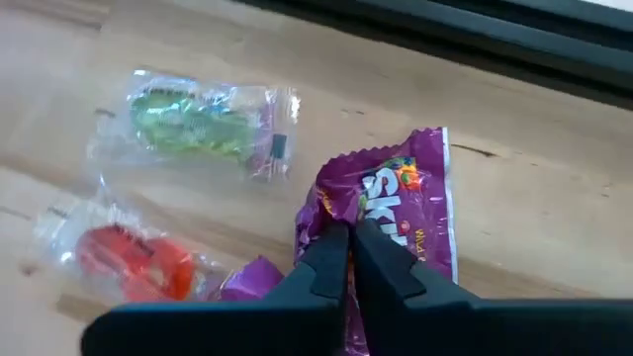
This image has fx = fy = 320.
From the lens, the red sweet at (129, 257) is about 12.3 cm away.
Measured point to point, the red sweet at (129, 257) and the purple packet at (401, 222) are 10.3 cm apart.
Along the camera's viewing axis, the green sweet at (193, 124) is 12.5 cm out.
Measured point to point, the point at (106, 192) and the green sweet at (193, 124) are 4.5 cm apart.
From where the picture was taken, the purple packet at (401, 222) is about 10.9 cm away.
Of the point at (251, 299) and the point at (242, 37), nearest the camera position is the point at (251, 299).
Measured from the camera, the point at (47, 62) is 13.8 cm away.
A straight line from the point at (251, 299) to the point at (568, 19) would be 14.2 cm long.
